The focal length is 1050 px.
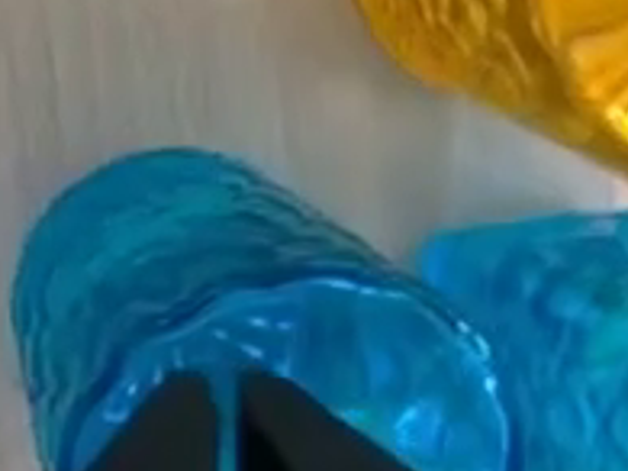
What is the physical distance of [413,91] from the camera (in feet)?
0.724

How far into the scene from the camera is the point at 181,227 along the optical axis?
16.1 centimetres

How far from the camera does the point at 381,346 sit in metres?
0.131

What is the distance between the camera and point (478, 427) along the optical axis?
135 mm

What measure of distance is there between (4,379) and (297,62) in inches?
3.38

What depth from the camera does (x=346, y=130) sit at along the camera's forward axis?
0.217 meters

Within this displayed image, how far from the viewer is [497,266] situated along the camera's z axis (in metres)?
0.186

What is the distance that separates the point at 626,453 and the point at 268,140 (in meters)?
0.095

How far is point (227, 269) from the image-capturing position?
0.449 ft

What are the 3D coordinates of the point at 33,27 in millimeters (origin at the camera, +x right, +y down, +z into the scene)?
(-52, -39, 191)

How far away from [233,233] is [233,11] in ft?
0.213

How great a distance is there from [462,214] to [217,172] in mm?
61

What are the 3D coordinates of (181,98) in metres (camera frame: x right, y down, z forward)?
(-0.026, -0.027, 0.204)

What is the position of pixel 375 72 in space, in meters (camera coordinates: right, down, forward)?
(0.011, -0.033, 0.216)

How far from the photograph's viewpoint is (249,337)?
0.125m

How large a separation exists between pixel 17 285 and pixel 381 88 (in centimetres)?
8.3

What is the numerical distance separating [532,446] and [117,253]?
0.068m

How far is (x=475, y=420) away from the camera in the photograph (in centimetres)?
13.5
